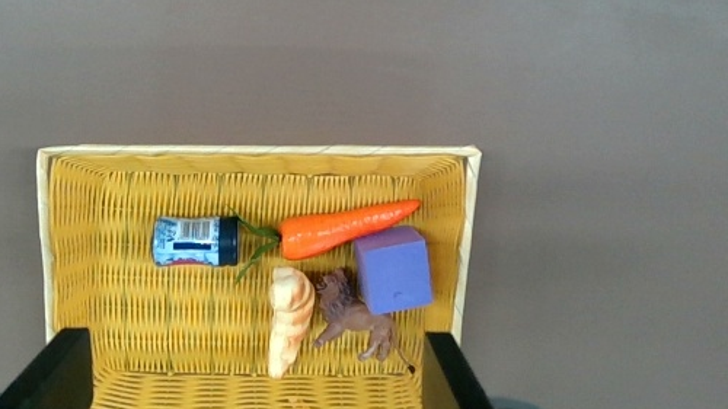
- how wide would u say the purple block is
I need it in cm.
= 6.3
- depth of the yellow basket
I need it in cm.
= 58.1
- How far does the purple block lie from the point of view of this shot? I need it in cm.
= 51.1
